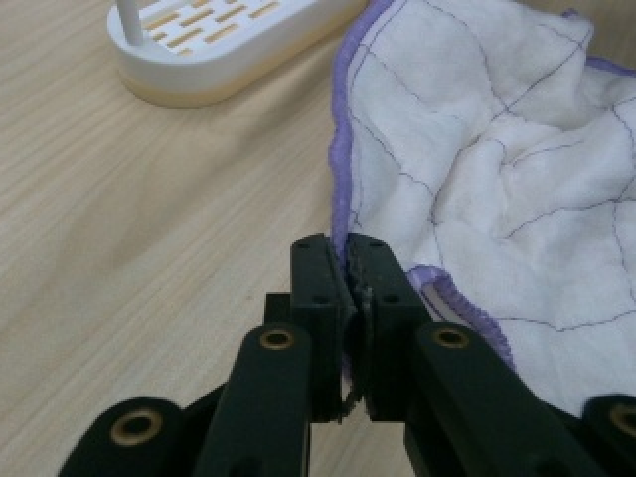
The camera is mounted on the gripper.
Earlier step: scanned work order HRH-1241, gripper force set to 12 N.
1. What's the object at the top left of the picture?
White slotted rack or tray with a beige base
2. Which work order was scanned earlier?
HRH-1241
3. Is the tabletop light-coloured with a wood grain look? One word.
Yes
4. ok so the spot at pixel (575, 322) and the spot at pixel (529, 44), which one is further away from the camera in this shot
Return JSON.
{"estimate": "spot at pixel (529, 44)"}
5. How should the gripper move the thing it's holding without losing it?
Keep the jaws firmly closed on the edge and lift slowly so the fabric doesn't slip out.
